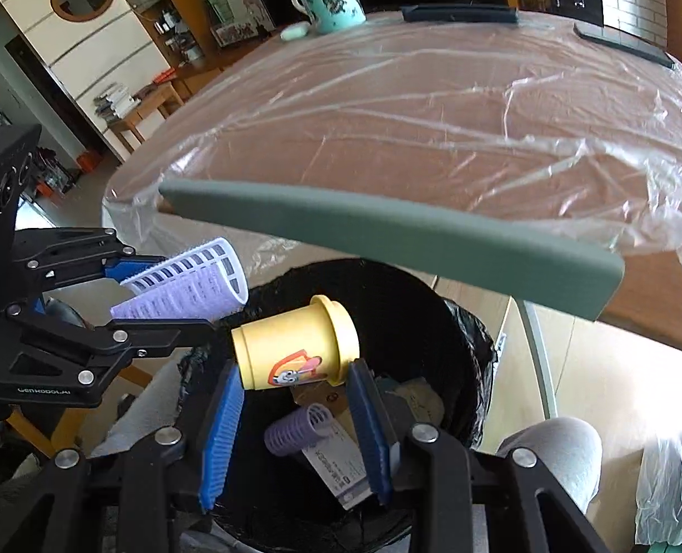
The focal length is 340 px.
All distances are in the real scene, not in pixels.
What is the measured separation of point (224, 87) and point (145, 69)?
101.21 inches

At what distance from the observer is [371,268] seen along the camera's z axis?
274 mm

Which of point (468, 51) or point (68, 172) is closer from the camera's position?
point (468, 51)

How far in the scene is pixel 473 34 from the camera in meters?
0.29

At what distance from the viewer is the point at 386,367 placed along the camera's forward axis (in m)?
0.36

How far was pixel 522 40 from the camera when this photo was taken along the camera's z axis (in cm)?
26.5

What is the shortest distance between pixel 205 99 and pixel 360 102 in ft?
0.84

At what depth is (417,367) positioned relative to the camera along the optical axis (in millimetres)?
318

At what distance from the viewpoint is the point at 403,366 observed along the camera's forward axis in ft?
1.12

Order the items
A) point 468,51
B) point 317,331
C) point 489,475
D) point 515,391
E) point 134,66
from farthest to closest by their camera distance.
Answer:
1. point 134,66
2. point 515,391
3. point 468,51
4. point 317,331
5. point 489,475

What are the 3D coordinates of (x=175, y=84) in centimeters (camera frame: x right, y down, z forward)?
(-116.0, -144.6, 201.7)

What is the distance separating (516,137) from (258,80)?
0.32 m

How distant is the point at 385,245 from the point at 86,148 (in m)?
4.20

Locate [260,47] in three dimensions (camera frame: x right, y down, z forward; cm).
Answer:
(-12.4, -39.7, 48.3)

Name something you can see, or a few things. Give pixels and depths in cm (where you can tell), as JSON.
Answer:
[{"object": "black bin", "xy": [469, 337], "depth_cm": 21.9}, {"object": "small yellow cup", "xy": [292, 343], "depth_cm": 11.6}, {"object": "film-covered worktop", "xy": [452, 100]}]

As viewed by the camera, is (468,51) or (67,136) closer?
(468,51)

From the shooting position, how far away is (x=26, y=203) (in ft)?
10.37

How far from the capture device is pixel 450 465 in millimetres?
65
